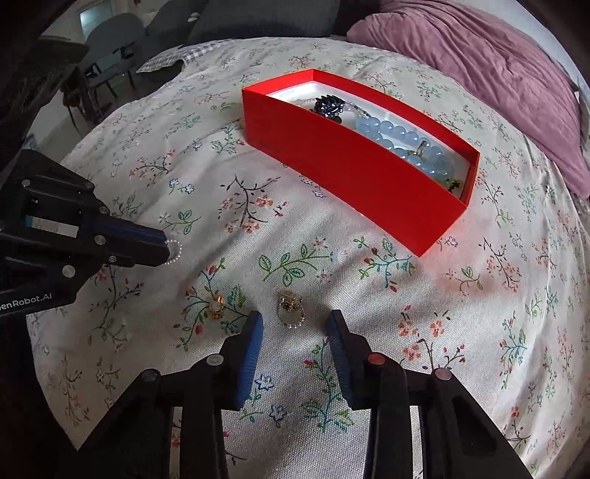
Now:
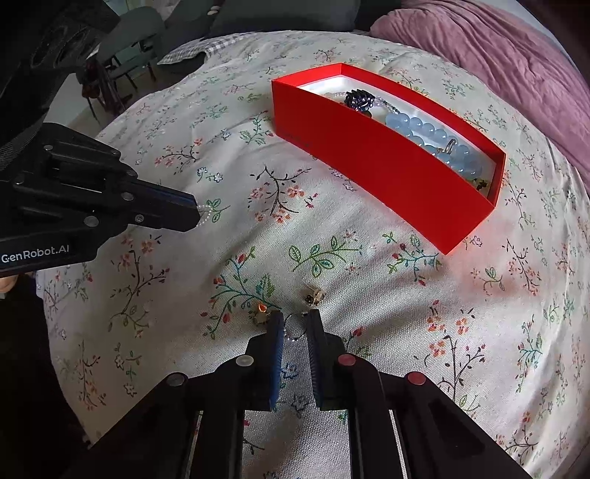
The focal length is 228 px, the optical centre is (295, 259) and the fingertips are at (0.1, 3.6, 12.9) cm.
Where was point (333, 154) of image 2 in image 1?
[303, 161]
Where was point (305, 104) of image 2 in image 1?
[274, 112]
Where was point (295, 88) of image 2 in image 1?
[264, 96]
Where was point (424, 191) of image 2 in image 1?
[395, 195]
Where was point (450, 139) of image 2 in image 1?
[421, 140]
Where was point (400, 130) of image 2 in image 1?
[369, 134]
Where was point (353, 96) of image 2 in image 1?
[323, 102]
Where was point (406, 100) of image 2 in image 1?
[378, 104]
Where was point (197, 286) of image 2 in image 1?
[170, 298]
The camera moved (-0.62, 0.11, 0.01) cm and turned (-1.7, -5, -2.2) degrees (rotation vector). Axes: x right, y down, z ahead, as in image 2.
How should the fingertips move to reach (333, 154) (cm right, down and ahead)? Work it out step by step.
Same point in image 1: (303, 161)
Lens distortion: small
With the camera's turn undone = (303, 161) rotated by (1.7, 5, 2.2) degrees = (327, 153)
Parallax in x = 327 − 333 = -6 px, too small to triangulate
Depth by eye ≈ 15.3 cm
Right of the camera ≈ 2.8 cm
Down from the camera ≈ -7.7 cm
From the fingertips = (right, down, depth) − fingertips = (2.8, -7.7, 15.3) − (0.1, 3.6, 12.9) = (2.7, -11.3, 2.4) cm
Is that point where the fingertips would close? no
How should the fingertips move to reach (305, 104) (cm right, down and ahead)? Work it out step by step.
Same point in image 1: (274, 112)
Lens distortion: too large to triangulate
Depth by eye ≈ 13.5 cm
Right of the camera ≈ 0.7 cm
Down from the camera ≈ -11.1 cm
From the fingertips = (right, down, depth) − fingertips = (0.7, -11.1, 13.5) − (0.1, 3.6, 12.9) = (0.6, -14.7, 0.6) cm
Is that point where the fingertips would close? no
